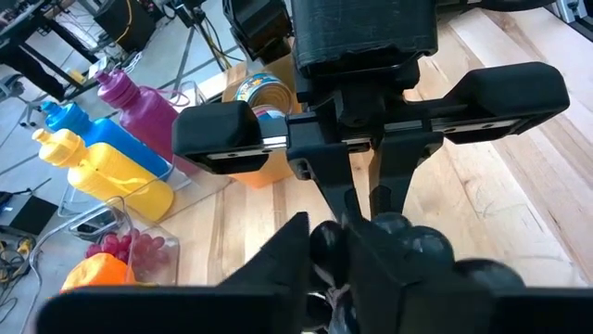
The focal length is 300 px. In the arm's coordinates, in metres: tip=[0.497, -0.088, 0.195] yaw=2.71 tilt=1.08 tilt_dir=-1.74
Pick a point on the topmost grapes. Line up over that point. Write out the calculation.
Topmost grapes: at (330, 246)
Going straight down, the gripper lands at: (326, 222)
Error right in the image ≈ 0.001 m
Error up in the image ≈ -0.010 m
Image right, in the arm's axes = (cos(yaw), sin(yaw)) = (cos(2.71), sin(2.71)) = (-0.908, 0.418)
Image up, in the arm's axes = (-sin(yaw), cos(yaw)) = (-0.418, -0.908)
Move = error right · image right + error up · image up = 0.001 · (-0.908, 0.418) + (-0.010) · (-0.418, -0.908) = (0.003, 0.009) m
New position = tip + move = (0.497, -0.088) + (0.003, 0.009) = (0.500, -0.079) m
Distance to move = √(0.003² + 0.009²) = 0.009 m
Lined up already (within 0.02 m)? 0.009 < 0.02, so yes
